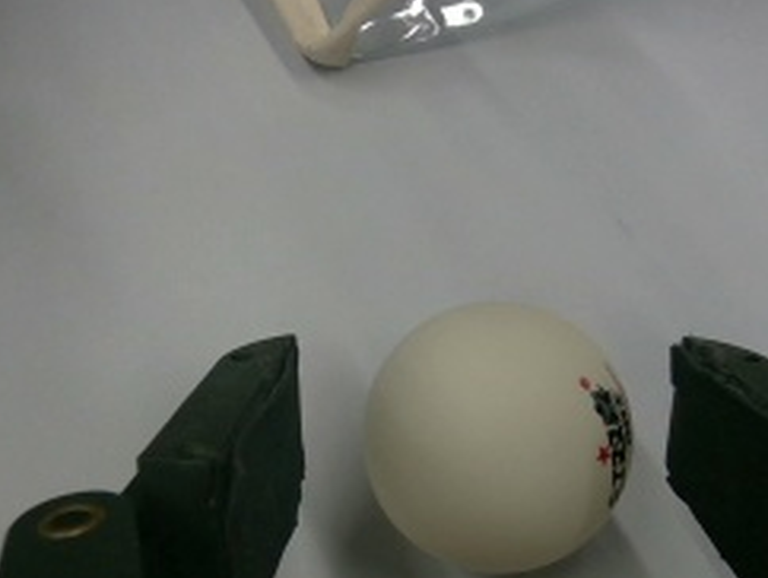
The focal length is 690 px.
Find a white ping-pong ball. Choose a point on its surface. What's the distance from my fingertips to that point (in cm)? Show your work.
Where the fingertips would meet: at (485, 385), depth: about 11.2 cm
White ping-pong ball: at (499, 436), depth: about 8.6 cm
Forward = object depth - fingertip depth = 8.6 - 11.2 = -2.6 cm
Right of the fingertips: about 0.0 cm
Down from the fingertips: about 0.5 cm
Straight-line distance = sqrt(forward^2 + right^2 + down^2) = sqrt((-2.6)^2 + 0.0^2 + 0.5^2) = 2.6 cm
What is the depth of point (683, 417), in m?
0.09
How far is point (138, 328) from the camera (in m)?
0.13
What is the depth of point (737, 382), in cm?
8.1
